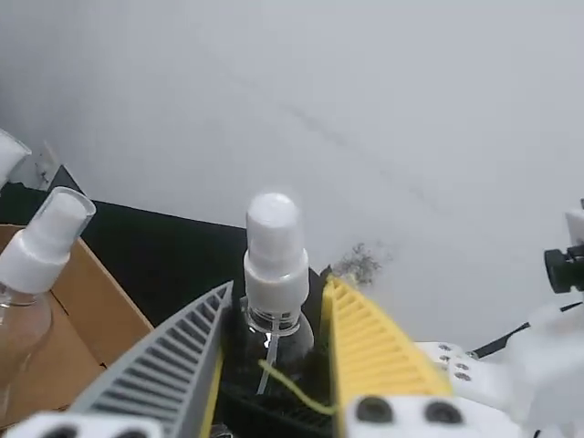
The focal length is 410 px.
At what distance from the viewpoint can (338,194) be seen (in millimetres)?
784

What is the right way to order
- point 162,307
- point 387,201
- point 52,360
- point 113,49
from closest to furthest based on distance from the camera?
1. point 52,360
2. point 162,307
3. point 387,201
4. point 113,49

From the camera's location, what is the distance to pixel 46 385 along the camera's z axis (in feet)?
0.91

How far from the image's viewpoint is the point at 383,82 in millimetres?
732

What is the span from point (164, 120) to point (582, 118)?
832 mm

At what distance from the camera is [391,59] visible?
2.369ft

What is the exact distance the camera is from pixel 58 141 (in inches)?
47.57

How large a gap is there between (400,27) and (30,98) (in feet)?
3.64

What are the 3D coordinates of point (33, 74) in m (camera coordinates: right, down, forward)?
(-0.750, -0.419, 1.251)

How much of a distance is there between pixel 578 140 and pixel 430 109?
0.705 ft

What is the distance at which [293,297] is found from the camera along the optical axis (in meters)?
0.12

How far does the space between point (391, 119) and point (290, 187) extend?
0.24m

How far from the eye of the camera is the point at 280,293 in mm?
120

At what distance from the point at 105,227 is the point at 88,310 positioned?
22.3 centimetres

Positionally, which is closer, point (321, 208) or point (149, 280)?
point (149, 280)

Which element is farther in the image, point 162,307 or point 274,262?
point 162,307

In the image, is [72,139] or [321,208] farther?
[72,139]

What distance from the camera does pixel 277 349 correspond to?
127 mm

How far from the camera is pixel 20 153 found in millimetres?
198

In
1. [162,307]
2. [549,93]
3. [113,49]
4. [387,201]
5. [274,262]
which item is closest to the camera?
[274,262]

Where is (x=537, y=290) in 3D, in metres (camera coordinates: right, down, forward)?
(0.384, 0.116, 0.629)

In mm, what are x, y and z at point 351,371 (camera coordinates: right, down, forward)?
(15, 34, 91)

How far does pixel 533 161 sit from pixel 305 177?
15.16 inches
